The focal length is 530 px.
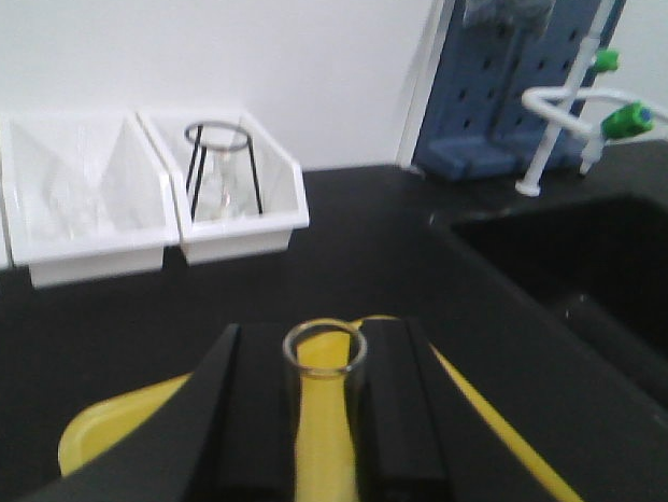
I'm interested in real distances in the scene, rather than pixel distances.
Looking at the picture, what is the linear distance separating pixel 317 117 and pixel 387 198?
6.78 inches

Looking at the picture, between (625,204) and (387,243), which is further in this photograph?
(625,204)

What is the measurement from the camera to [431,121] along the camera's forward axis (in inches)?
36.81

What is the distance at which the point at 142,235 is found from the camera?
0.551 metres

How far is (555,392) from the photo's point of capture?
565 millimetres

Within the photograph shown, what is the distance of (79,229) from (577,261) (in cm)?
91.9

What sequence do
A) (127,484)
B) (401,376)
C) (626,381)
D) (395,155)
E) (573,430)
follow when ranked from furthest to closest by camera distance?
1. (395,155)
2. (626,381)
3. (573,430)
4. (401,376)
5. (127,484)

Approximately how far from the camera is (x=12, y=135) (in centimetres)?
59.9

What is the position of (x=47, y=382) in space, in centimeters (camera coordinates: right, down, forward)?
(-24.6, 11.3, 46.0)

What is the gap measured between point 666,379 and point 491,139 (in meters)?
0.529

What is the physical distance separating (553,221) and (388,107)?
357 mm

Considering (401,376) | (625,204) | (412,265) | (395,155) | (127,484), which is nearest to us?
(127,484)

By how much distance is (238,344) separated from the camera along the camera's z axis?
4.02 inches

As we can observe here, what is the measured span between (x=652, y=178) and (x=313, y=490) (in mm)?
1258

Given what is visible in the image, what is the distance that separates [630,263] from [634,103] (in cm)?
50.9

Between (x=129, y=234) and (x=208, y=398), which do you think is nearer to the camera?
(x=208, y=398)

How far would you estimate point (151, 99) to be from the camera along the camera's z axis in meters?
0.698

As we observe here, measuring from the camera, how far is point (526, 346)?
61.7cm

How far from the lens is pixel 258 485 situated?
7.2 cm

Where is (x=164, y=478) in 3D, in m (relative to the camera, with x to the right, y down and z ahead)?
(-0.020, 0.027, 0.065)

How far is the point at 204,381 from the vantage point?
3.50 inches

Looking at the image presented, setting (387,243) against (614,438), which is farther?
(387,243)

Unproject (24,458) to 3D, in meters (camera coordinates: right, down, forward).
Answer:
(-0.231, 0.154, 0.400)
